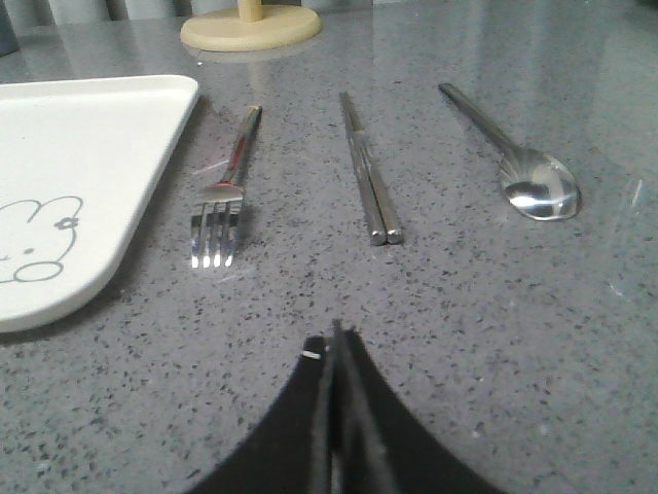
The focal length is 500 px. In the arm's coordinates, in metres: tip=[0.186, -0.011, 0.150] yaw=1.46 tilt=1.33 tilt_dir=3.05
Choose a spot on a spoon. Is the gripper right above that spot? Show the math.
Spoon: at (519, 153)
Spot straight below the gripper: (353, 480)
Gap right in the picture ≈ 0.103 m
Gap up in the picture ≈ 0.185 m
Picture right, in the arm's axes = (cos(yaw), sin(yaw)) = (cos(1.46), sin(1.46)) = (0.111, 0.994)
Picture up, in the arm's axes = (-sin(yaw), cos(yaw)) = (-0.994, 0.111)
Move = gap right × picture right + gap up × picture up = 0.103 × (0.111, 0.994) + 0.185 × (-0.994, 0.111) = (-0.172, 0.123) m
Goal = tip + move = (0.186, -0.011) + (-0.172, 0.123) = (0.014, 0.112) m
Length of the move = √((-0.172)² + 0.123²) = 0.211 m
Lined up (within 0.02 m)? 0.211 ≥ 0.02, so no
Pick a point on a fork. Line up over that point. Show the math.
Fork: at (224, 195)
Spot straight below the gripper: (353, 480)
Gap right in the picture ≈ -0.054 m
Gap up in the picture ≈ 0.134 m
Picture right, in the arm's axes = (cos(yaw), sin(yaw)) = (cos(1.46), sin(1.46)) = (0.111, 0.994)
Picture up, in the arm's axes = (-sin(yaw), cos(yaw)) = (-0.994, 0.111)
Move = gap right × picture right + gap up × picture up = -0.054 × (0.111, 0.994) + 0.134 × (-0.994, 0.111) = (-0.139, -0.039) m
Goal = tip + move = (0.186, -0.011) + (-0.139, -0.039) = (0.047, -0.050) m
Length of the move = √((-0.139)² + (-0.039)²) = 0.144 m
Lined up before the move (within 0.02 m)? 0.144 ≥ 0.02, so no
